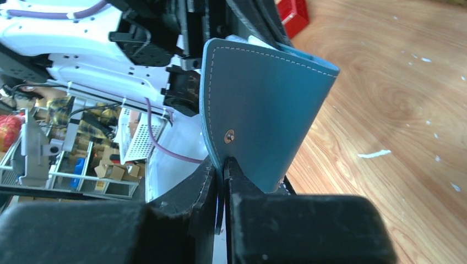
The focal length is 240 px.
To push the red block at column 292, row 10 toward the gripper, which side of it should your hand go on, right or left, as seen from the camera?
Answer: right
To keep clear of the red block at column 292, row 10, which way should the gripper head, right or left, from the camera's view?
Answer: left
